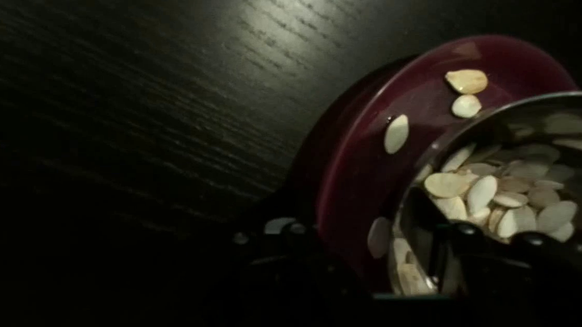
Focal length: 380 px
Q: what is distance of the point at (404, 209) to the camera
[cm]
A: 16.4 cm
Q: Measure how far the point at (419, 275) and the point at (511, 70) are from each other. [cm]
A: 10.5 cm
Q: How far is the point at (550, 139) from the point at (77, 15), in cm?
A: 19.2 cm
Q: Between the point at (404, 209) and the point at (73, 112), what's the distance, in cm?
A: 13.4 cm
